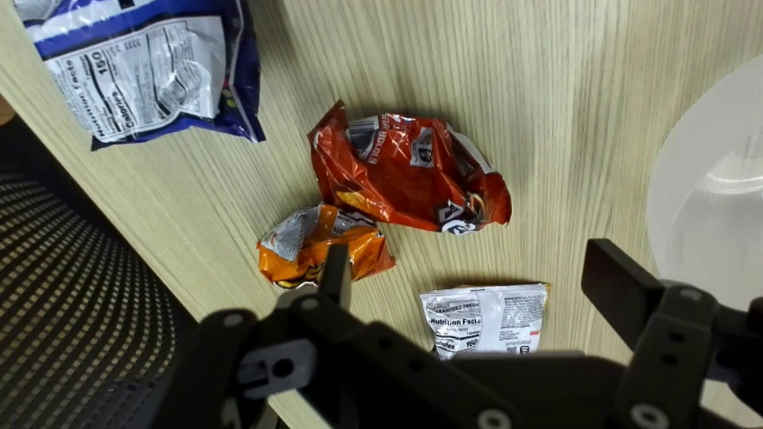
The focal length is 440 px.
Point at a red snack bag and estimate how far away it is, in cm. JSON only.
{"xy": [403, 171], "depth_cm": 28.6}
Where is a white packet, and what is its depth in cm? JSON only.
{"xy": [483, 319], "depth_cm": 38.2}
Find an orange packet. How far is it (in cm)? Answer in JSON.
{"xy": [319, 227], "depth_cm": 32.0}
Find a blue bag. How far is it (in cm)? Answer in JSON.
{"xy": [152, 60], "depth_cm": 22.5}
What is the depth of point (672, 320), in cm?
9.5
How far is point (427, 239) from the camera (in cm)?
37.3
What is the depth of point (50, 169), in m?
0.647
